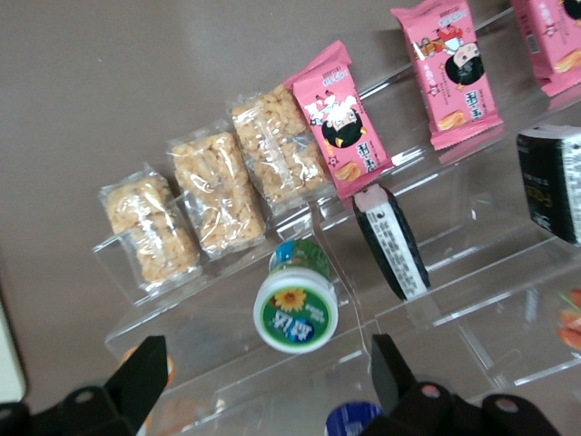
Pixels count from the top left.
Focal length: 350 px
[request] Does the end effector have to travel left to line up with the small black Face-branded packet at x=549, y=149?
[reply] No
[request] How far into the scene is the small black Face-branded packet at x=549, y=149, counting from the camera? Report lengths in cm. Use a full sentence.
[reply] Seen from the camera, the small black Face-branded packet at x=549, y=149 lies at a depth of 22.4 cm.
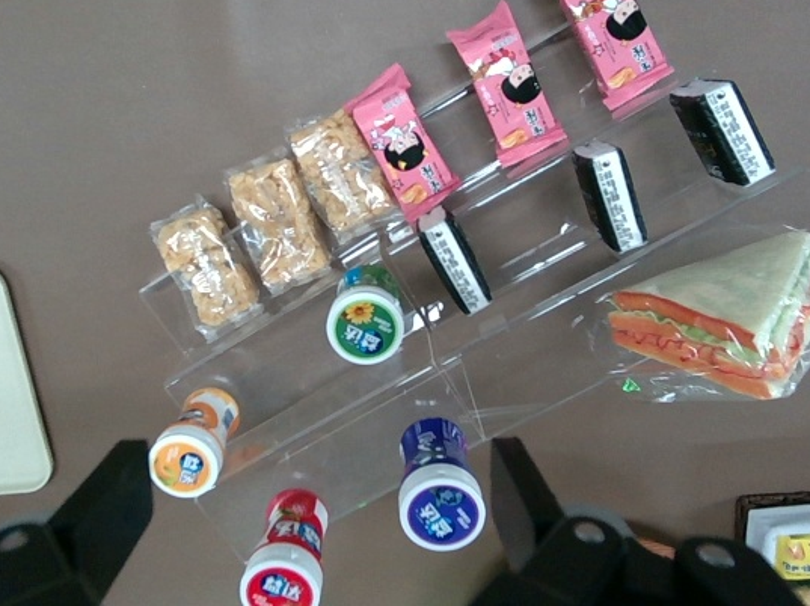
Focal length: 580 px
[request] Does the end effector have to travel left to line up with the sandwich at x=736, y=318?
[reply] No
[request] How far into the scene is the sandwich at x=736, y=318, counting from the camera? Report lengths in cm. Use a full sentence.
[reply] Seen from the camera, the sandwich at x=736, y=318 lies at a depth of 32.8 cm.
